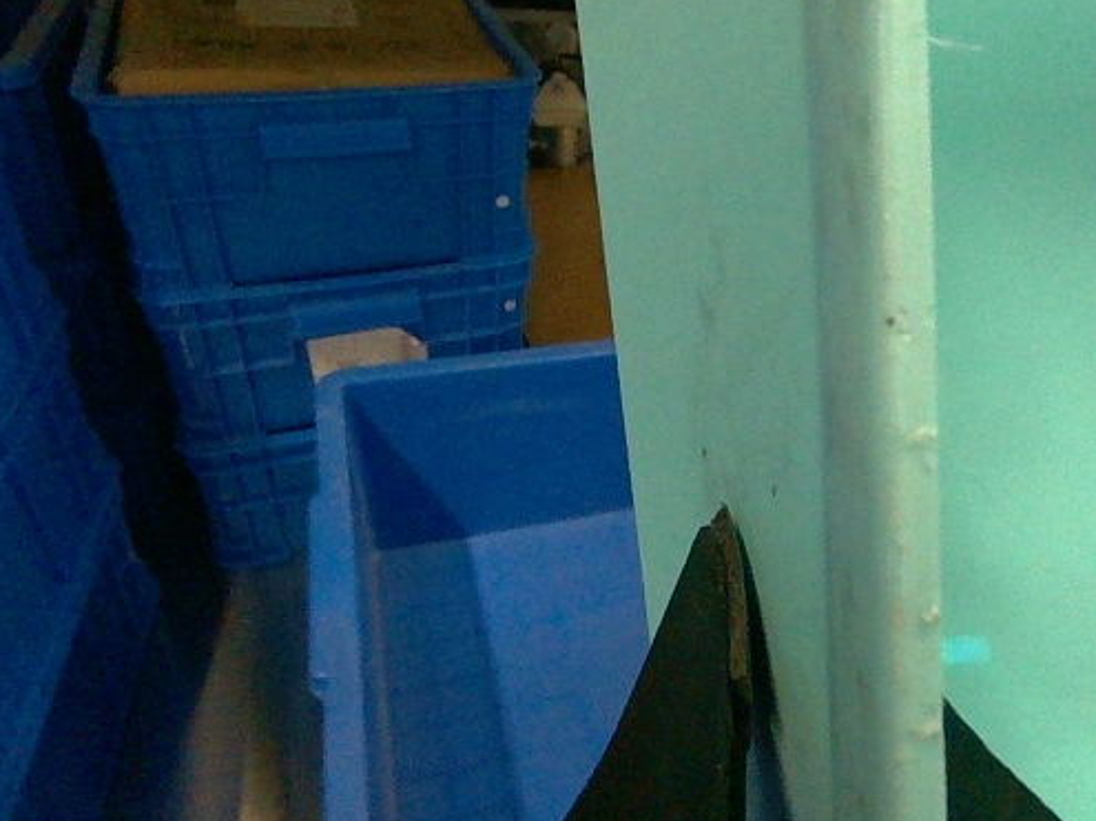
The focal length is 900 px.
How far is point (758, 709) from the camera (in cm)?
8.4
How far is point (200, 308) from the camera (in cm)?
67.4
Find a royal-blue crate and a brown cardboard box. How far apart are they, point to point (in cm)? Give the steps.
Royal-blue crate: at (235, 346), depth ≈ 70.4 cm
Brown cardboard box: at (200, 34), depth ≈ 67.5 cm
Offset in the image plane ≈ 23.6 cm
Depth offset = 70.4 − 67.5 = 2.9 cm
Total distance = √(offset in the image plane² + depth offset²) = √(23.6² + 2.9²) = 23.8 cm
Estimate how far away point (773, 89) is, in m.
0.07
